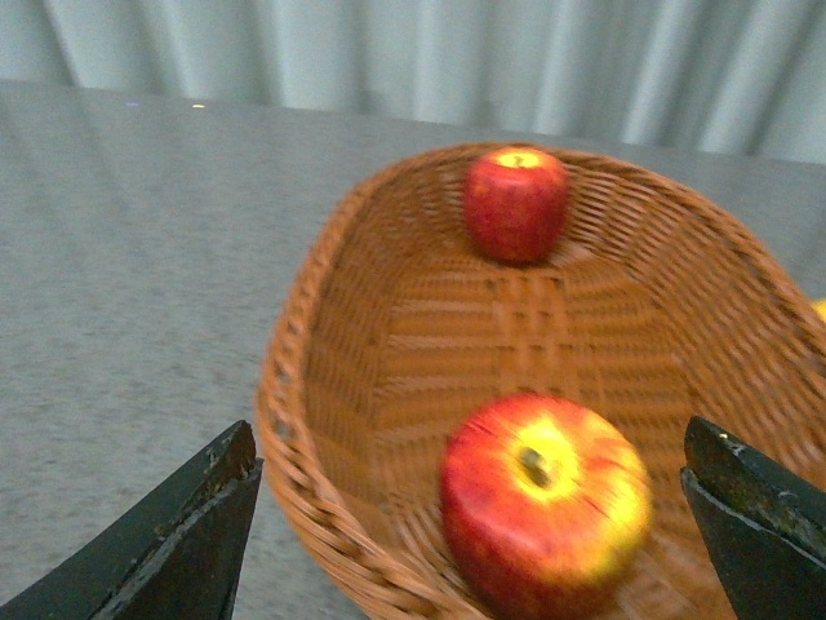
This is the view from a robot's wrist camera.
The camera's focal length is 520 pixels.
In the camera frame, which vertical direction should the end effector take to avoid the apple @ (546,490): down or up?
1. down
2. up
2
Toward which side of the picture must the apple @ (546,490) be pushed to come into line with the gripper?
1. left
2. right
1
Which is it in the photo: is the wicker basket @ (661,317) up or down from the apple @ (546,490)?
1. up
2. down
1
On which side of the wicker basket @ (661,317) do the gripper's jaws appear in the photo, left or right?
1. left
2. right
1
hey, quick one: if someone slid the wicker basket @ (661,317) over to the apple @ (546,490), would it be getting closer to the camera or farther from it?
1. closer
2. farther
1
